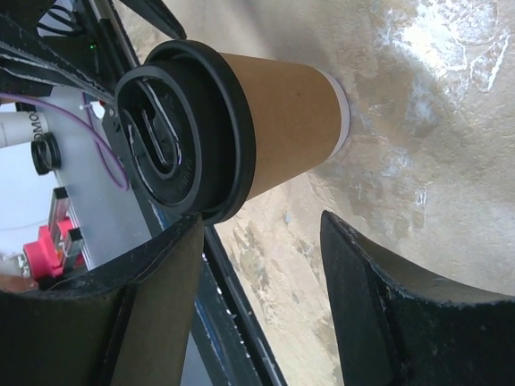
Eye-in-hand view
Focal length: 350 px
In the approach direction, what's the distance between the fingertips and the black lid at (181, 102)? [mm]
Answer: 32
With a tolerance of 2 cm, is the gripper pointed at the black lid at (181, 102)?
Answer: No.
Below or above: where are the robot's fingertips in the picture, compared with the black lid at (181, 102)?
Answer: Below.
